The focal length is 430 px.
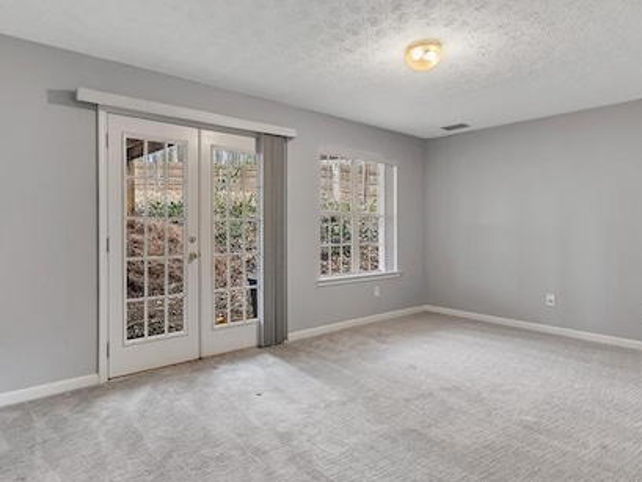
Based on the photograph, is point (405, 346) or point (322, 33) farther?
point (405, 346)

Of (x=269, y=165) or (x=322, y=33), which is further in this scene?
(x=269, y=165)

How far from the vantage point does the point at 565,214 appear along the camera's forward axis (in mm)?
5012

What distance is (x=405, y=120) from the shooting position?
514cm

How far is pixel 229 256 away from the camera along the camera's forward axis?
4.07 meters

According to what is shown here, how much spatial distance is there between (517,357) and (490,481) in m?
2.25

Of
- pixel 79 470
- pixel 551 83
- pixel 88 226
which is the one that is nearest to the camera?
pixel 79 470

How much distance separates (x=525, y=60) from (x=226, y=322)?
11.1 ft

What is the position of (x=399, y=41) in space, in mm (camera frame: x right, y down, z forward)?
(538, -1394, 2924)

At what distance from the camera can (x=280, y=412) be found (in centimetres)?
286

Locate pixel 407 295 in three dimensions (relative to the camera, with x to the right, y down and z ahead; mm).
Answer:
(1153, 726, 6028)

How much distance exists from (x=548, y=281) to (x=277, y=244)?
319 centimetres

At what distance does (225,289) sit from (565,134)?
413 centimetres

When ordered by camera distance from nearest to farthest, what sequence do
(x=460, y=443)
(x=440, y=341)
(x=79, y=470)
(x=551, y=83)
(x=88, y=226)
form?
(x=79, y=470) → (x=460, y=443) → (x=88, y=226) → (x=551, y=83) → (x=440, y=341)

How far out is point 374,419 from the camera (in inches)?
110

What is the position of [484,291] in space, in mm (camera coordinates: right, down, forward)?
(2068, 619, 5734)

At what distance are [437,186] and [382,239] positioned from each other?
115cm

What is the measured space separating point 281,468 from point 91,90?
2.85m

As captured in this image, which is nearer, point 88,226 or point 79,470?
point 79,470

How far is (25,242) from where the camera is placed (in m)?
2.82

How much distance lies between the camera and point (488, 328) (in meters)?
5.30

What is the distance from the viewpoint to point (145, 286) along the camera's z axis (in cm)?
346

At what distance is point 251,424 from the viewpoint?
2673mm
